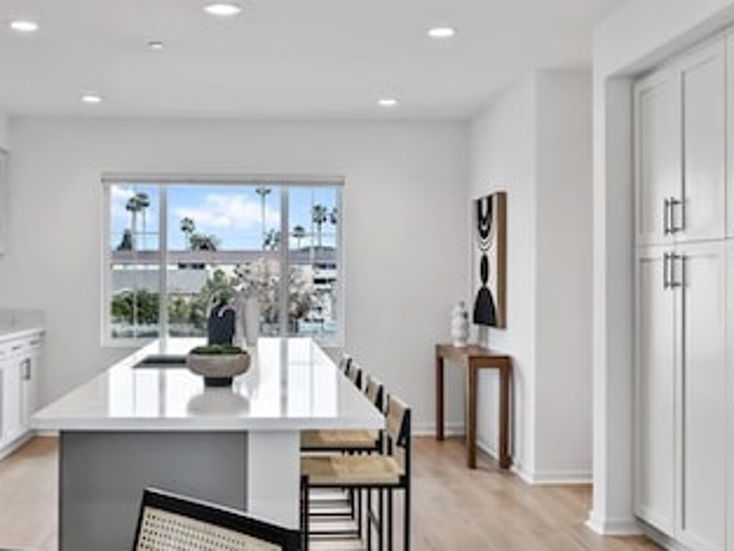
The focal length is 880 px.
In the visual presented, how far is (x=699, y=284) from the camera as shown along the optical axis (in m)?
3.78

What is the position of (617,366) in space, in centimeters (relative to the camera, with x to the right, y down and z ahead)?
(122, 45, 441)

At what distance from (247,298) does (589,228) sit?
2352mm

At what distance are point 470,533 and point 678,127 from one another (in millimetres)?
2145

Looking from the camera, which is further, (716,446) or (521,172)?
(521,172)

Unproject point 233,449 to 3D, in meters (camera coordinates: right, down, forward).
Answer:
(-0.40, 0.52, 2.60)

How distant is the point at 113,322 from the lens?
6.90 meters

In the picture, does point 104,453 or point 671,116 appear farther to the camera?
point 671,116

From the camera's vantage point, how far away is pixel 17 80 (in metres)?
5.52

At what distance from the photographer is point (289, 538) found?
1427 mm

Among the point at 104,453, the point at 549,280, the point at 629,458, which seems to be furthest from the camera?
the point at 549,280

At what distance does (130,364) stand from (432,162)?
3.76m

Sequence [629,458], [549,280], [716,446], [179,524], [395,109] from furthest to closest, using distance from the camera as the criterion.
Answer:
[395,109]
[549,280]
[629,458]
[716,446]
[179,524]

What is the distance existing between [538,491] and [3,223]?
14.6 feet

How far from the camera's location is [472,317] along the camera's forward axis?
6.92 metres

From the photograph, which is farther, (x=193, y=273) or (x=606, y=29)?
(x=193, y=273)

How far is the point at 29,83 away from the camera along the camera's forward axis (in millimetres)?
5589

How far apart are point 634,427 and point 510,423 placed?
1708 mm

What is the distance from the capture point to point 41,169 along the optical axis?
6757 millimetres

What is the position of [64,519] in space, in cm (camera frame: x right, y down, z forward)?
(-91, 73, 256)

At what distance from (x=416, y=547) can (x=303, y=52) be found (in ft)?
8.98

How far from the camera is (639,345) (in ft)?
14.3

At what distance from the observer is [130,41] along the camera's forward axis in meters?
4.64
